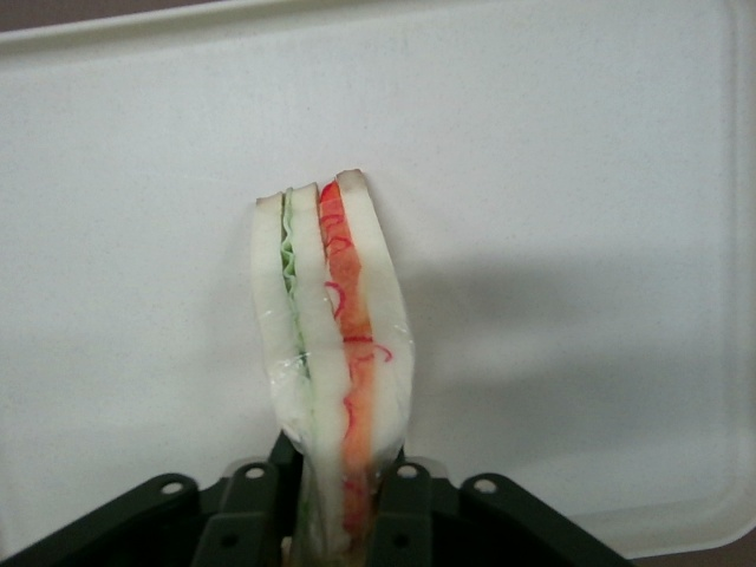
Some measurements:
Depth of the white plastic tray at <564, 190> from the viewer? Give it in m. 0.200 metres
